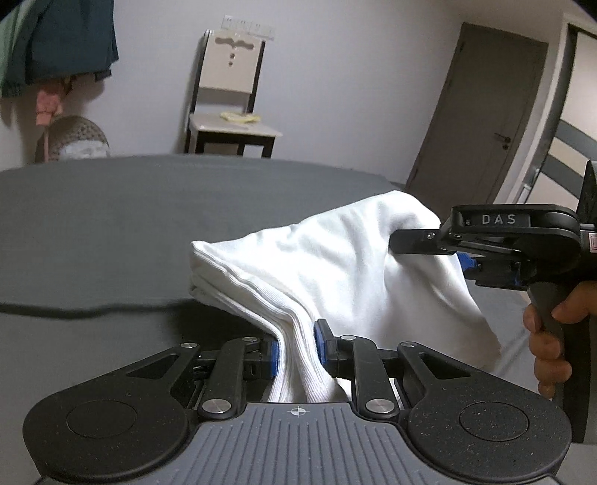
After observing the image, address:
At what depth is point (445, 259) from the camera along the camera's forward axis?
0.568 ft

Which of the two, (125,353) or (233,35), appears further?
(233,35)

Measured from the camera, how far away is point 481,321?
16.3cm

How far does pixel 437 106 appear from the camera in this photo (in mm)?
2076

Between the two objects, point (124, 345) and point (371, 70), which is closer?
point (124, 345)

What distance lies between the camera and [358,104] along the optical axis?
1828 millimetres

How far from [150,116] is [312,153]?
3.819 ft

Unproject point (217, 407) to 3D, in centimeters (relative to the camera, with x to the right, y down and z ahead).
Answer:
(-2.0, 3.7, 6.1)

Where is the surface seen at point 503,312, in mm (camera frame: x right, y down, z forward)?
(366, 93, 386)

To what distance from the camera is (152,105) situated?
127.7cm

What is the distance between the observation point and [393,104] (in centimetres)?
193.6

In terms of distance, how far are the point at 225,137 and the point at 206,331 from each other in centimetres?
116.9

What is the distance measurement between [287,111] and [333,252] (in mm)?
1778

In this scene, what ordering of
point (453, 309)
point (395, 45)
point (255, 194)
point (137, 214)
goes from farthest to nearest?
point (395, 45) > point (255, 194) > point (137, 214) > point (453, 309)

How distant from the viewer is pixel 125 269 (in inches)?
9.13

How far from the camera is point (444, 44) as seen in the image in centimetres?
169.3

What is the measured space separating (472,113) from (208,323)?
8.536ft

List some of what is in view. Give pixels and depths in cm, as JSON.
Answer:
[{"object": "chair", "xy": [227, 74], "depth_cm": 130.1}]
